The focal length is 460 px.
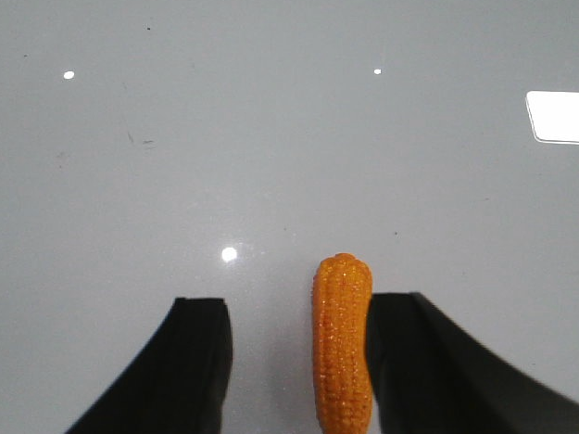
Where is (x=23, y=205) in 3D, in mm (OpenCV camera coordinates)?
(-259, -11, 447)

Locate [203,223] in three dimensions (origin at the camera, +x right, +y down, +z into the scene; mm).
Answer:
(-80, 6, 425)

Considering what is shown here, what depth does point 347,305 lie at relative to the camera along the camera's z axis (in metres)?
0.33

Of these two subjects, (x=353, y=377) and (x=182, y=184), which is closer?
(x=353, y=377)

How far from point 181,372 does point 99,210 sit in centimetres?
39.0

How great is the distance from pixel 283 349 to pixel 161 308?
0.350 ft

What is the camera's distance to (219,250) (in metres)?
0.41

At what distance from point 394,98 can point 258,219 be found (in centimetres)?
21.5

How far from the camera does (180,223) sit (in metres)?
0.42

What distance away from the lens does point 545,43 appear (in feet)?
1.80

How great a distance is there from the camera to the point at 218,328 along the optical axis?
9.8cm

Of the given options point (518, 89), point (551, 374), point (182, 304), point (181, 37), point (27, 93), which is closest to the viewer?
point (182, 304)

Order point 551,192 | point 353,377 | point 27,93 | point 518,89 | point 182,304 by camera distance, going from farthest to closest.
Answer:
1. point 27,93
2. point 518,89
3. point 551,192
4. point 353,377
5. point 182,304

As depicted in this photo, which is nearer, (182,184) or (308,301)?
(308,301)

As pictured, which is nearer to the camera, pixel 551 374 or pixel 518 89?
pixel 551 374

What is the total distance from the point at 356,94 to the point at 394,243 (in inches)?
7.82

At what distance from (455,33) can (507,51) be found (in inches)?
2.61

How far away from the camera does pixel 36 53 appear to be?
592 mm

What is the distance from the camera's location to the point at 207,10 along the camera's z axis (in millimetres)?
629

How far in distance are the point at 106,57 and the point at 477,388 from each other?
613 millimetres

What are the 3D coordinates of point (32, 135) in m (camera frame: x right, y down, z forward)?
(-0.282, -0.089, 0.504)

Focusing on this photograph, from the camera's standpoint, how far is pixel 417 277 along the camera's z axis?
0.38 metres

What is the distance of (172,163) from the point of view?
470 millimetres
